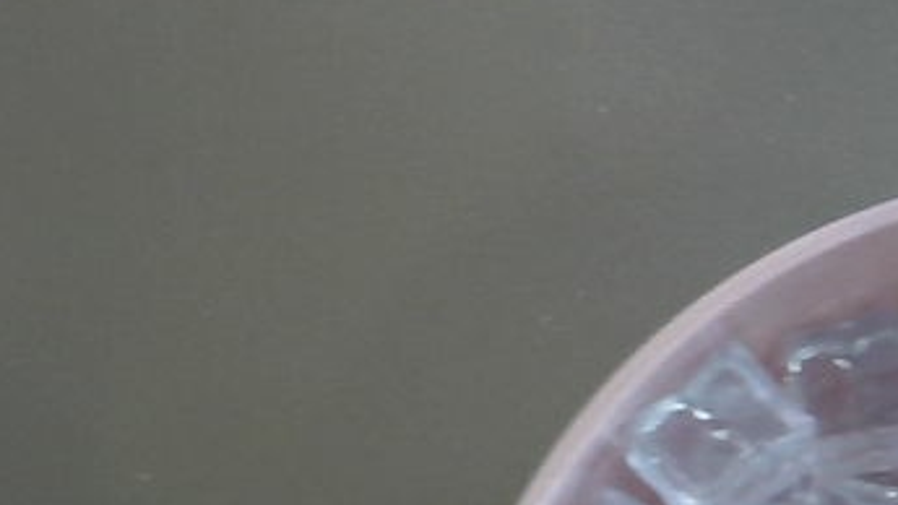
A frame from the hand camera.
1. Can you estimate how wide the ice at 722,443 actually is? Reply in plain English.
A grasp on the ice at 722,443 requires a jaw opening of about 2.7 centimeters.
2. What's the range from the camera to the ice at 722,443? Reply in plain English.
From the viewpoint of this photo, the ice at 722,443 is 20.5 centimeters away.
